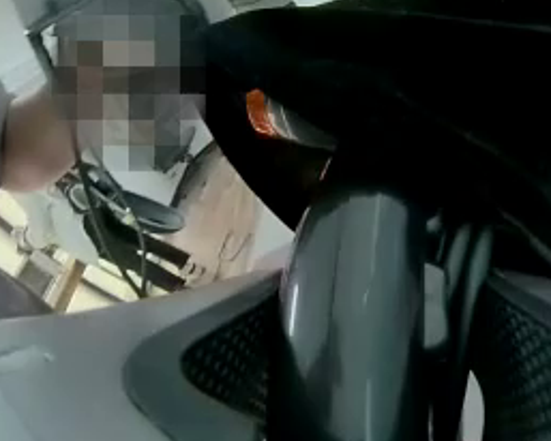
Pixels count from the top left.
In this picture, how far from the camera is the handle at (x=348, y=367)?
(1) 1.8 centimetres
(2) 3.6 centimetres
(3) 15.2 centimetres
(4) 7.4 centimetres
(4) 7.4 centimetres

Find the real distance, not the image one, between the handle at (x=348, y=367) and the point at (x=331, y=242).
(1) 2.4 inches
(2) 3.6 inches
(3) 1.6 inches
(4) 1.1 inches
(4) 1.1 inches

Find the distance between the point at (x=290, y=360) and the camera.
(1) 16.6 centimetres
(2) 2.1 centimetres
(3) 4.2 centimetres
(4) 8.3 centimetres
(4) 8.3 centimetres

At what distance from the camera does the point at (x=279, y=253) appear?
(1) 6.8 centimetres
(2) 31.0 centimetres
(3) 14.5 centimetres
(2) 31.0 centimetres

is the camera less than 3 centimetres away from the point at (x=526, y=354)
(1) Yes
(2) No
(2) No

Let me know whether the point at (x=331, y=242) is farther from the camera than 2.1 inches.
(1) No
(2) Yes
(2) Yes

